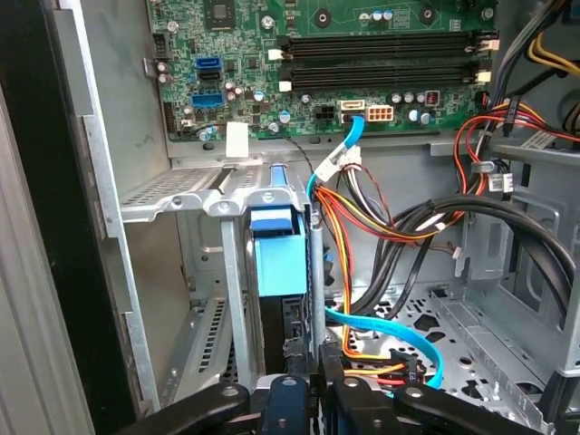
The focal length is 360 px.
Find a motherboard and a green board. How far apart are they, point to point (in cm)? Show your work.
Motherboard: pixel (288, 68), depth ≈ 25.7 cm
Green board: pixel (242, 45), depth ≈ 25.8 cm
Difference in the image plane ≈ 3.8 cm
Depth difference = 25.8 - 25.7 = 0.1 cm
Distance = √(difference in the image plane² + depth difference²) = √(3.8² + 0.1²) = 3.8 cm
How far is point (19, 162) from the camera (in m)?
0.12
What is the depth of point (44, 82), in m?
0.11
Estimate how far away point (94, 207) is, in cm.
13.1
